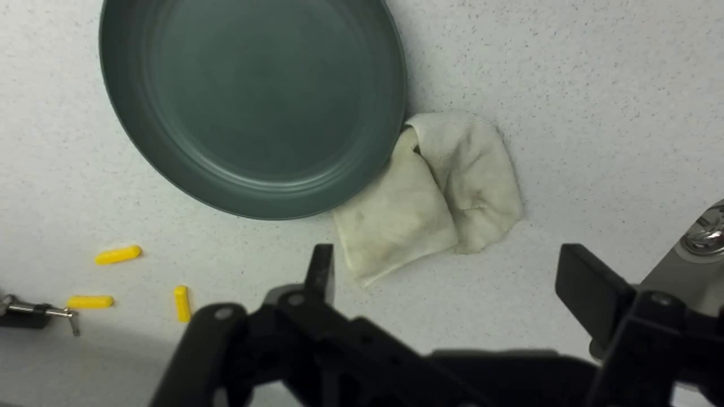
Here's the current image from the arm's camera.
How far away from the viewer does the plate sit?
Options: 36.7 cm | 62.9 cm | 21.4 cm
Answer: 36.7 cm
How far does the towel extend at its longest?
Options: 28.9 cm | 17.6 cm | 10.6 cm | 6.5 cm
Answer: 17.6 cm
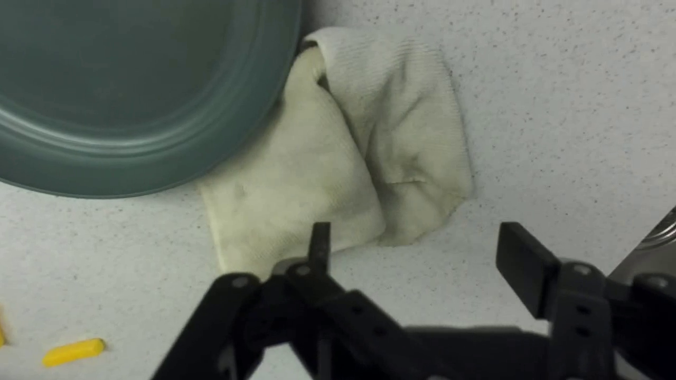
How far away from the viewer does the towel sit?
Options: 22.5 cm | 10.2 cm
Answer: 22.5 cm
